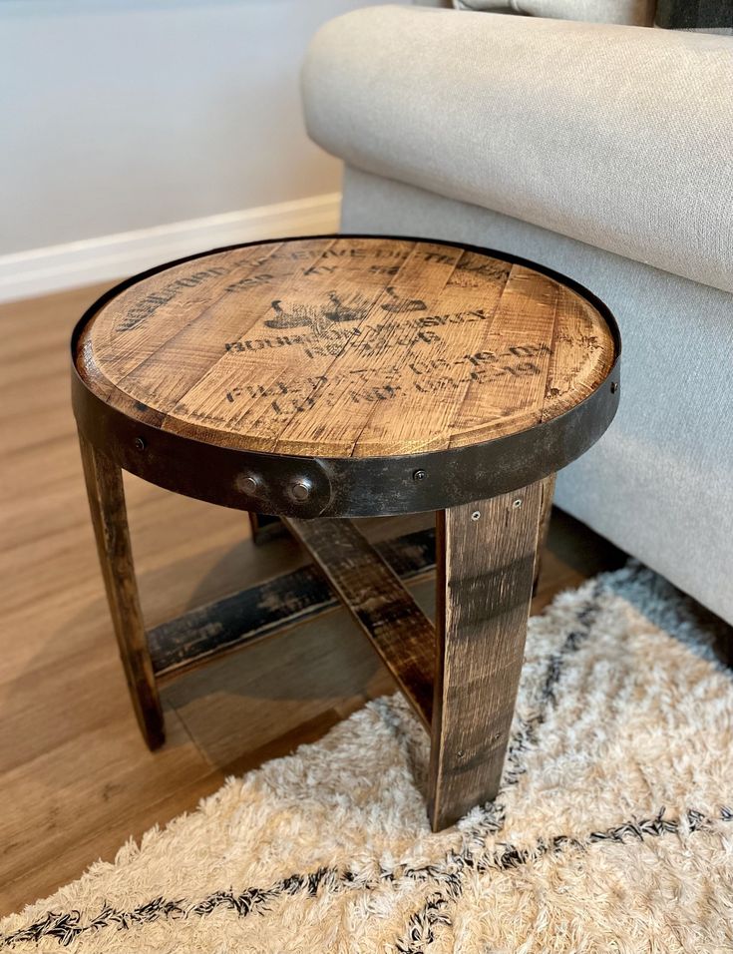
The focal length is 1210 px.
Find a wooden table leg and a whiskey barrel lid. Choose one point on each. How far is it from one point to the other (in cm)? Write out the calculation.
Wooden table leg: at (479, 644), depth ≈ 123.8 cm
Whiskey barrel lid: at (347, 348), depth ≈ 123.1 cm
Gap in the image plane ≈ 32.9 cm
Depth gap = 123.8 − 123.1 = 0.7 cm
Distance = √(gap in the image plane² + depth gap²) = √(32.9² + 0.7²) = 32.9 cm
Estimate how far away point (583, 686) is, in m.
1.555
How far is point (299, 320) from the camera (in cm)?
128.7
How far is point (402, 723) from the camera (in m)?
1.504
